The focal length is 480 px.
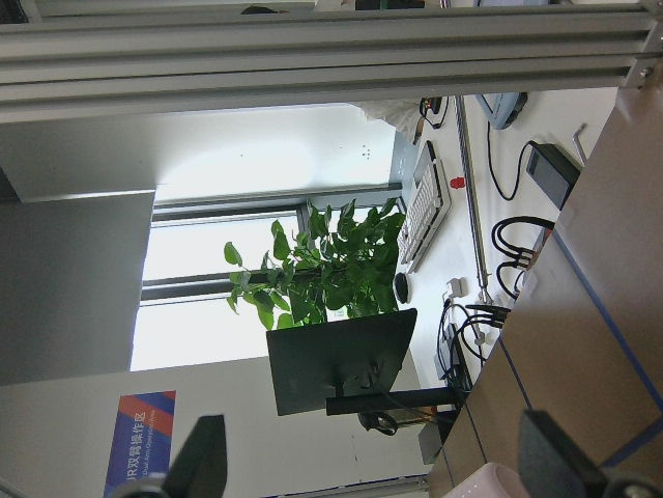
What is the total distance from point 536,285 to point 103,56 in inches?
21.93

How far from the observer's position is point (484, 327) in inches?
36.60

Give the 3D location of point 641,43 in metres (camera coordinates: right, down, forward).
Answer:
(0.248, -0.166, 0.385)

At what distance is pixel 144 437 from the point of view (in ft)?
7.986

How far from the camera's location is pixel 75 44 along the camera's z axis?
0.327 m

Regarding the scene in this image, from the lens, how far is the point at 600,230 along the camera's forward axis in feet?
1.649

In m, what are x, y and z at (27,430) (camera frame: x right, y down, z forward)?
(-1.557, 0.920, 2.434)

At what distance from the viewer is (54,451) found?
2365 millimetres

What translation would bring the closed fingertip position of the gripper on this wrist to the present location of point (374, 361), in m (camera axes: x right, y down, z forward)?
(0.083, 0.203, 0.957)

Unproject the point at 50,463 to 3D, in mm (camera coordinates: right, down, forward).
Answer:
(-1377, 1040, 2325)

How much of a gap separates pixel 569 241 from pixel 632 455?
0.232 meters

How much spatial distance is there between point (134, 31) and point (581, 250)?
1.597 feet

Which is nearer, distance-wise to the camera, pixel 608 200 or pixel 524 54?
pixel 524 54

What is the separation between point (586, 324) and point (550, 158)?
247mm

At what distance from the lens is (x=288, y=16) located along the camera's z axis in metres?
0.349

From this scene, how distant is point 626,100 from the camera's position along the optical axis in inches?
17.46

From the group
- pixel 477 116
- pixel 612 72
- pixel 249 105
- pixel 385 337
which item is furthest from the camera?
pixel 385 337

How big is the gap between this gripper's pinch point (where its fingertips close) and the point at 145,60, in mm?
300

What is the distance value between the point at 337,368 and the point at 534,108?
0.687 m

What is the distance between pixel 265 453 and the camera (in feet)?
7.873

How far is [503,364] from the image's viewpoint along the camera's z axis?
75.8cm

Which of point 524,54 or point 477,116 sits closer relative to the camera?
point 524,54

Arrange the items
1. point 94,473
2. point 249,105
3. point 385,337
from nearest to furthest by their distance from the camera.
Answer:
point 249,105 → point 385,337 → point 94,473

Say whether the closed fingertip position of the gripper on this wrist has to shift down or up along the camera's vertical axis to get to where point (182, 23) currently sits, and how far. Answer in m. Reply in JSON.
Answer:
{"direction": "up", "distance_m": 0.216}

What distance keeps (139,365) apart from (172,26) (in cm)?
302.4

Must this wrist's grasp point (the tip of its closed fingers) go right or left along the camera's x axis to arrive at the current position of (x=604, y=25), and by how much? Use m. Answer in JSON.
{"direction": "right", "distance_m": 0.197}

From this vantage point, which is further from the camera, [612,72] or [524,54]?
[612,72]
